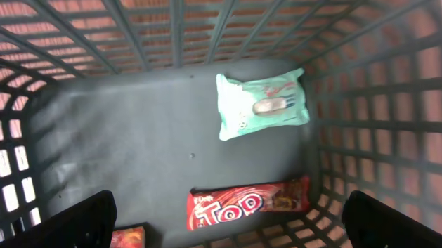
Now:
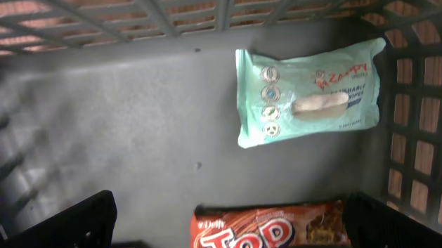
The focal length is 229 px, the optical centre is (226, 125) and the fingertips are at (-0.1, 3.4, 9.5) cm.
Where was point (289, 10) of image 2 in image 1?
[247, 51]
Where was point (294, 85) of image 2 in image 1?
[253, 94]
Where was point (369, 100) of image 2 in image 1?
[300, 104]
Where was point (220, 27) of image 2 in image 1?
[207, 61]
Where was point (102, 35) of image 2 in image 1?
[134, 65]
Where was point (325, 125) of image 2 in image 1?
[274, 119]
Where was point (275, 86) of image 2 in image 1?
[241, 95]
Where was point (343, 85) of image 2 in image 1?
[282, 93]
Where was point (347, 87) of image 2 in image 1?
[284, 95]
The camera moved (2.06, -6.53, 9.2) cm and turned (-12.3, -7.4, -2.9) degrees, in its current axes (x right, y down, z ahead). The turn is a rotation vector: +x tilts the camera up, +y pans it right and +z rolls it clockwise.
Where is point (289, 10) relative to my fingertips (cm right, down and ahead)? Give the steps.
In image 1: (247, 51)
Lens distortion: small
Without the rotation = (247, 51) rotated by (12.3, 7.4, 2.9) degrees = (287, -9)
Disparity in y = -9 - 10 = -19 px
Pixels from centre = -9 - 125 = -134 px
Depth = (focal length * move down - pixels from centre * move ahead) / disparity = (229 * (-6.53) - (-134) * 9.2) / (-19) = (-1495.37 - (-1232.8)) / (-19) = -262.57 / (-19) = 13.8 cm
Right of the camera = (x - centre x) * depth / focal length = (289 - 226) * 13.8 / 229 = 3.8 cm
Down from the camera = (y - centre y) * depth / focal length = (10 - 125) * 13.8 / 229 = -6.9 cm
From the fingertips = (right, down, depth) - fingertips = (3.8, -6.9, 13.8) - (-0.1, 3.4, 9.5) = (3.9, -10.3, 4.3) cm
Would the fingertips close on that exact spot? no
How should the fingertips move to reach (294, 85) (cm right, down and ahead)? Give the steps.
In image 1: (253, 94)
Lens distortion: small
Without the rotation = (253, 94) rotated by (12.3, 7.4, 2.9) degrees = (289, 42)
Disparity in y = 42 - 85 = -43 px
Pixels from centre = 42 - 125 = -83 px
Depth = (focal length * move down - pixels from centre * move ahead) / disparity = (229 * (-6.53) - (-83) * 9.2) / (-43) = (-1495.37 - (-763.6)) / (-43) = -731.77 / (-43) = 17.0 cm
Right of the camera = (x - centre x) * depth / focal length = (294 - 226) * 17.0 / 229 = 5.0 cm
Down from the camera = (y - centre y) * depth / focal length = (85 - 125) * 17.0 / 229 = -3.0 cm
From the fingertips = (right, down, depth) - fingertips = (5.0, -3.0, 17.0) - (-0.1, 3.4, 9.5) = (5.1, -6.4, 7.5) cm
Would the fingertips close on that exact spot? no
